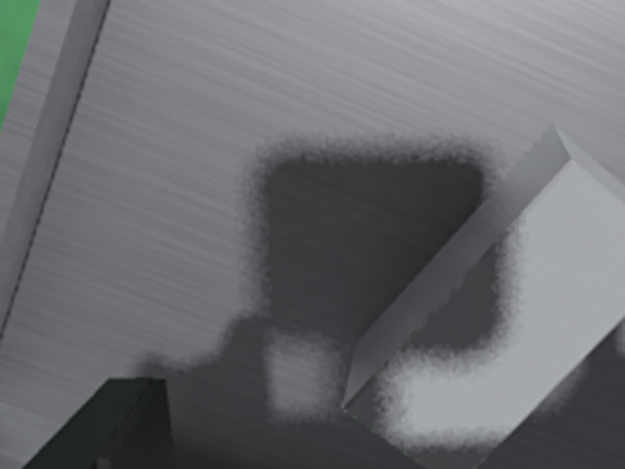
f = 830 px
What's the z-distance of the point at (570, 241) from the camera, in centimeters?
approx. 15.4 cm
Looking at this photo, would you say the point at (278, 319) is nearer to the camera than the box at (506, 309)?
nope
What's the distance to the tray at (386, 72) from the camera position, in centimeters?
approx. 17.8 cm
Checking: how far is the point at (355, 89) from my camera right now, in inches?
approx. 7.1 in
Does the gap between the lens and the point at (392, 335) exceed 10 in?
nope
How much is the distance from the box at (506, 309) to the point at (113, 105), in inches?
approx. 3.8 in
